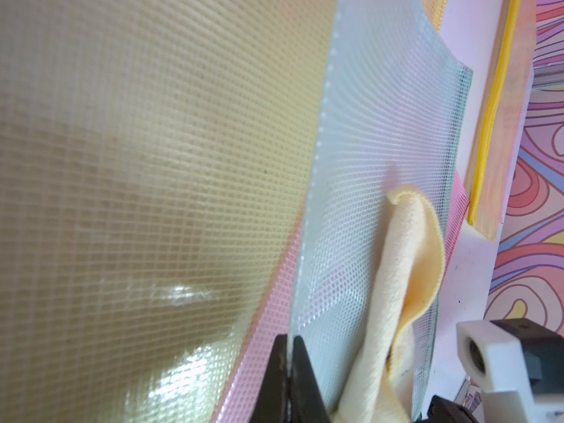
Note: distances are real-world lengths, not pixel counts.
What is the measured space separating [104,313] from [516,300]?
769mm

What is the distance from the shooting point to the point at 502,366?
13.7 centimetres

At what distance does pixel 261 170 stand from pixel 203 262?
37mm

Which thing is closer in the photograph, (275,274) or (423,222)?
(275,274)

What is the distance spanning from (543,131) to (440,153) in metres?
0.60

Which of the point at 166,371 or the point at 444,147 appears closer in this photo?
the point at 166,371

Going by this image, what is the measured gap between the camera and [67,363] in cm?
6.6

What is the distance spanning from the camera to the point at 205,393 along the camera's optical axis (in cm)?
9.7

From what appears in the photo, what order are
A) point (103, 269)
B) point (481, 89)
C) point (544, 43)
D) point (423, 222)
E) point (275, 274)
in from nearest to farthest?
point (103, 269) → point (275, 274) → point (423, 222) → point (481, 89) → point (544, 43)

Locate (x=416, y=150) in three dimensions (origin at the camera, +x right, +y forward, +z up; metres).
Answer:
(0.088, 0.160, 0.037)

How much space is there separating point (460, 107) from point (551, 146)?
1.784 ft

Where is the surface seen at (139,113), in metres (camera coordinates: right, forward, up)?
(-0.037, 0.064, 0.024)

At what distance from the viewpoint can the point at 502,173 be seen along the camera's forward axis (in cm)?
41.3

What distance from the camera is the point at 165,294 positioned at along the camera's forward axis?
3.15 inches

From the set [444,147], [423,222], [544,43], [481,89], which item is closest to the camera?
[423,222]

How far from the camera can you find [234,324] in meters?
0.10

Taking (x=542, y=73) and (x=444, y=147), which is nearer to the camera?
(x=444, y=147)

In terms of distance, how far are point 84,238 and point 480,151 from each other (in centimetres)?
36.2

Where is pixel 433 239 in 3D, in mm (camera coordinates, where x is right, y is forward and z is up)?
(100, 160, -17)

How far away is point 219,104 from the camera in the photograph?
76 millimetres

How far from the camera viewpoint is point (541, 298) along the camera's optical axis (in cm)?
51.9

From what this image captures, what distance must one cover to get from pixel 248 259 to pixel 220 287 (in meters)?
0.01

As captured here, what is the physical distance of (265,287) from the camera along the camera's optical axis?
0.355 feet
